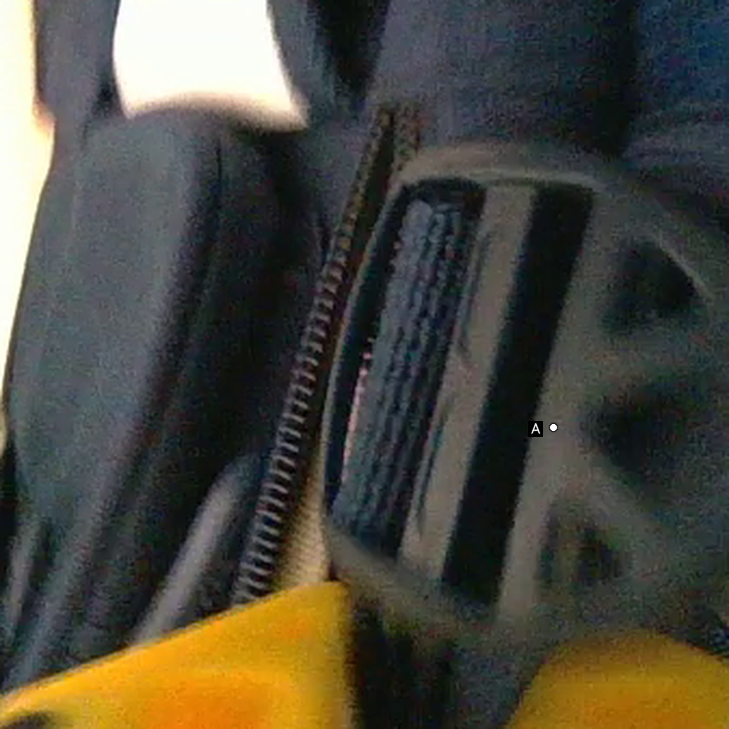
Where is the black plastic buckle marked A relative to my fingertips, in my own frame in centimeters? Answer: 1.2 centimeters to the right, 3.0 centimeters up, 0.5 centimeters back
